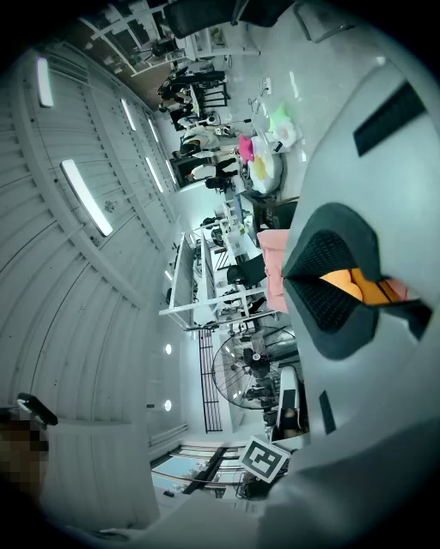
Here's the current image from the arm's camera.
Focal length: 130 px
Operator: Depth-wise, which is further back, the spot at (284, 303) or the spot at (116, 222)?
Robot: the spot at (116, 222)
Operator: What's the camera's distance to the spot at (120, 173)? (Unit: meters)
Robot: 2.08m
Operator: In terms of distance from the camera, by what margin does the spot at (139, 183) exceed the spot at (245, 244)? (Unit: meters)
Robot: 0.51m
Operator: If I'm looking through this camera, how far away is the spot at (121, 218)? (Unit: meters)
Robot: 2.26m
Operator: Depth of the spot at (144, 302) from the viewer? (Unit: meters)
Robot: 2.24m
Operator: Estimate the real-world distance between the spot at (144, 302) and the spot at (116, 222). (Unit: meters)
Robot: 1.68m
